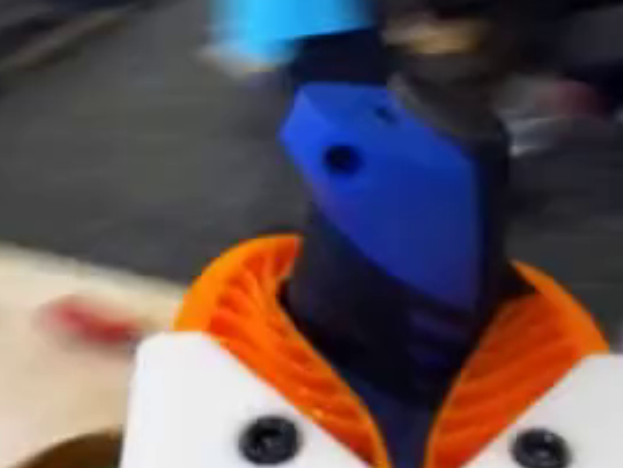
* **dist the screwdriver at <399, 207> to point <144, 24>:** 498 cm
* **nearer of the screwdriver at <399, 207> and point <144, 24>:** The screwdriver at <399, 207>
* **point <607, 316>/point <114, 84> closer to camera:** Point <607, 316>
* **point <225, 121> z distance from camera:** 356 cm
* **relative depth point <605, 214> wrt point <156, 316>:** 160 cm
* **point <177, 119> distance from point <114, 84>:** 66 cm
